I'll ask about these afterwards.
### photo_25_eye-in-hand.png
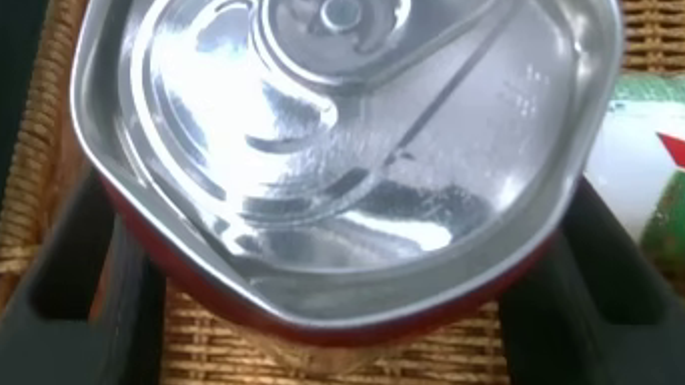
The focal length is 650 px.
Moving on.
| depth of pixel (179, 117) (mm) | 84 |
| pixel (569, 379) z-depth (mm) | 97 |
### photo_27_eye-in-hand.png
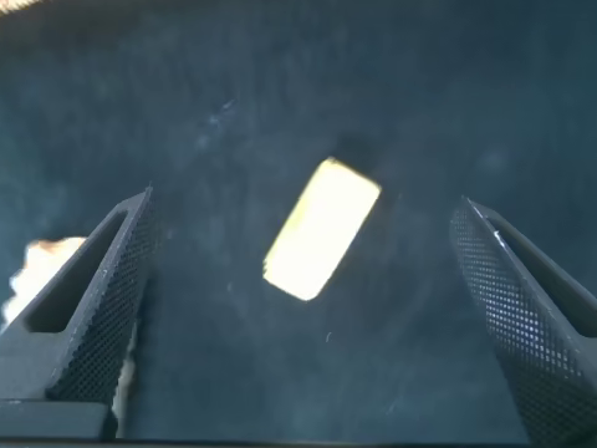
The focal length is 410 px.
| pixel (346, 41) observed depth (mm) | 200 |
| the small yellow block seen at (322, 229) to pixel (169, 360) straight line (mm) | 127 |
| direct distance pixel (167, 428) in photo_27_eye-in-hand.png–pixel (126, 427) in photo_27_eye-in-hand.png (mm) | 27 |
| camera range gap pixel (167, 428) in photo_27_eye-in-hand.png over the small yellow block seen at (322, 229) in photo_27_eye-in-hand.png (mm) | 58 |
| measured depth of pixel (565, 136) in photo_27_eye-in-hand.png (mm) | 210 |
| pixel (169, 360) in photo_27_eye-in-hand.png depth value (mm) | 238 |
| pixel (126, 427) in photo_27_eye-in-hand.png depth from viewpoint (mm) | 249 |
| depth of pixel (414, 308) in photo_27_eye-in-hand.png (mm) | 233 |
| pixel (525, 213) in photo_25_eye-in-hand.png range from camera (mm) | 85 |
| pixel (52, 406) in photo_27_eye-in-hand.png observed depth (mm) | 61 |
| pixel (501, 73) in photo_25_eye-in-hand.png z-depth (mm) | 87 |
